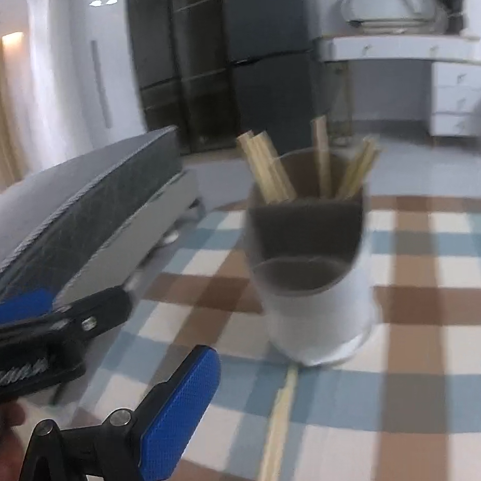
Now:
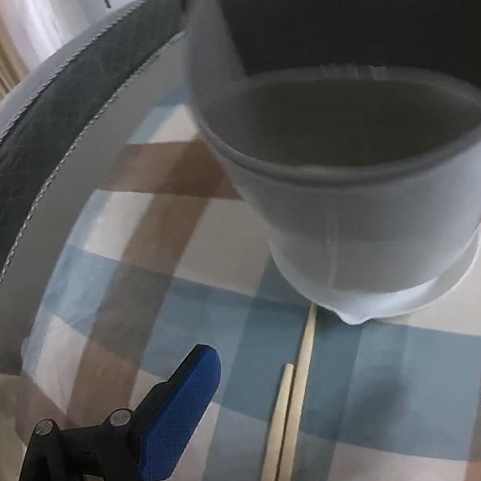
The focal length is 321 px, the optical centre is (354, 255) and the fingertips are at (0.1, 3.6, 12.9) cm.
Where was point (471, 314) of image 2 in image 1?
[375, 362]
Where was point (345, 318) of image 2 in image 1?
[306, 362]
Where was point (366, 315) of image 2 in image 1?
[316, 360]
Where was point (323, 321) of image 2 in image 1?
[300, 369]
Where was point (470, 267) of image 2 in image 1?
[372, 340]
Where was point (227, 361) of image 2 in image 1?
[246, 390]
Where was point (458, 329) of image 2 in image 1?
[368, 370]
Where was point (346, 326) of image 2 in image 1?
[308, 368]
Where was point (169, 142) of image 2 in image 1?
[197, 275]
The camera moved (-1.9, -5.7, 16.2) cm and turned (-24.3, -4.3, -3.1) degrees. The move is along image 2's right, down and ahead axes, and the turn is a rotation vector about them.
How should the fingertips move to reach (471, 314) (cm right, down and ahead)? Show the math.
Match in image 1: (375, 362)
Lens distortion: small
Corrected for the turn = (375, 362) rotated by (24.3, 4.3, 3.1) degrees = (396, 224)
Shift in y = 224 - 314 = -90 px
Pixels from centre = 224 - 255 = -31 px
Depth = (focal length * move down - pixels from centre * move ahead) / shift = (321 * (-5.7) - (-31) * 16.2) / (-90) = (-1829.7 - (-502.2)) / (-90) = -1327.5 / (-90) = 14.8 cm
Right of the camera ≈ 5.7 cm
Down from the camera ≈ 2.9 cm
Offset = (right, down, depth) - fingertips = (5.7, 2.9, 14.8) - (0.1, 3.6, 12.9) = (5.6, -0.7, 1.9) cm
Between the fingers? no
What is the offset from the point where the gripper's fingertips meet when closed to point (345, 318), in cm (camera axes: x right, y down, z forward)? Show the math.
Match in image 1: (306, 362)
Lens distortion: too large to triangulate
Estimated depth ≈ 14.4 cm
Right of the camera = (x - centre x) * depth / focal length = (345 - 354) * 14.4 / 321 = -0.4 cm
Down from the camera = (y - centre y) * depth / focal length = (318 - 255) * 14.4 / 321 = 2.8 cm
Offset = (right, down, depth) - fingertips = (-0.4, 2.8, 14.4) - (0.1, 3.6, 12.9) = (-0.5, -0.8, 1.5) cm
Between the fingers? no
